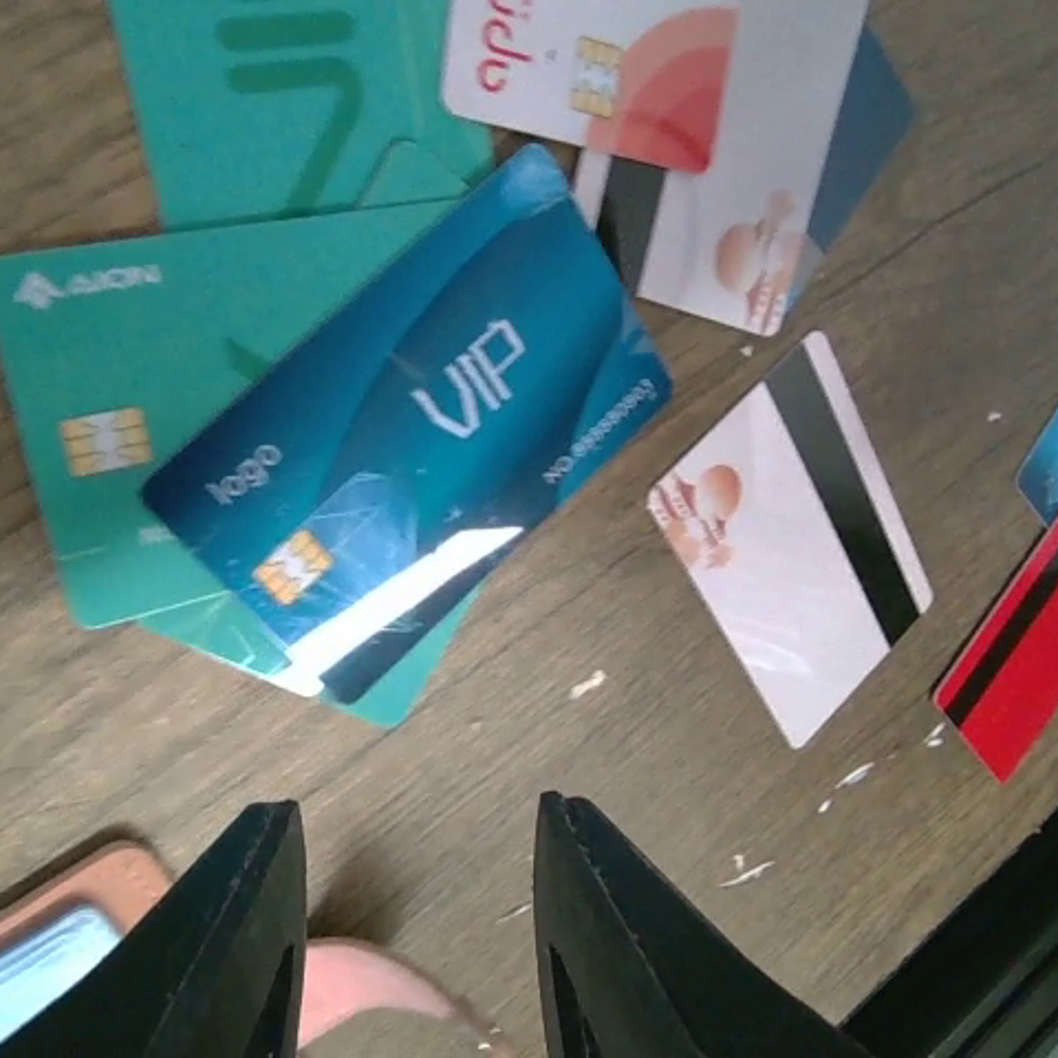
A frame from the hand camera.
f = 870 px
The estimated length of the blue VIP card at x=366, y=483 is 9 centimetres.
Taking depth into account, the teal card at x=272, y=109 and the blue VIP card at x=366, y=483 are 6 centimetres apart.
